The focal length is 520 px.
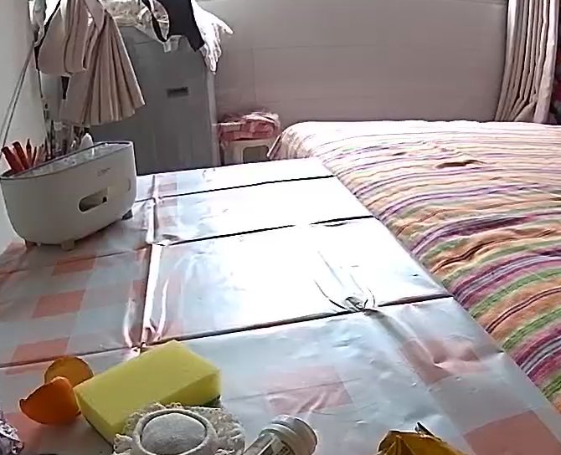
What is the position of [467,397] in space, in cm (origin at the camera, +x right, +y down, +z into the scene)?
(13.2, 11.6, 32.9)

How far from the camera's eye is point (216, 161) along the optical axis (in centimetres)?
233.0

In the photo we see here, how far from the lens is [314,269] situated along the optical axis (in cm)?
55.8

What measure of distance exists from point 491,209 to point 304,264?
12.66 inches

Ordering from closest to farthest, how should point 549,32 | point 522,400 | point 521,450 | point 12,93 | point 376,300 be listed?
point 521,450 → point 522,400 → point 376,300 → point 12,93 → point 549,32

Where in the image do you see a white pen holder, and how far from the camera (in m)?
(70, 191), 0.671 m

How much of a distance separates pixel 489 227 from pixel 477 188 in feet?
0.623

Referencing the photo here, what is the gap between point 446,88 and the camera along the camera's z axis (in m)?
2.807

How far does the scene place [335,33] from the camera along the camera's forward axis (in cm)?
264.6

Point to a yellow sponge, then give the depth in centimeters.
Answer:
(150, 383), 32.6 centimeters

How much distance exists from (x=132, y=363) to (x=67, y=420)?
6.4 cm

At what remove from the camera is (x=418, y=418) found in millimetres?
315

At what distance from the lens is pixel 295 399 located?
1.136 feet

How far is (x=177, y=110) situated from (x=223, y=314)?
1805mm

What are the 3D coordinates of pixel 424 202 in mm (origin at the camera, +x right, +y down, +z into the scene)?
(217, -42, 761)

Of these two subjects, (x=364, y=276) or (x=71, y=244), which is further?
(x=71, y=244)

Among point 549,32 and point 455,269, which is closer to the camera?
point 455,269

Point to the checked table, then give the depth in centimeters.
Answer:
(263, 278), 54.0 centimeters

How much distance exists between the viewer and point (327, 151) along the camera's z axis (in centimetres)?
121.5

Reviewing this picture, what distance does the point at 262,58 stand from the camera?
8.624ft
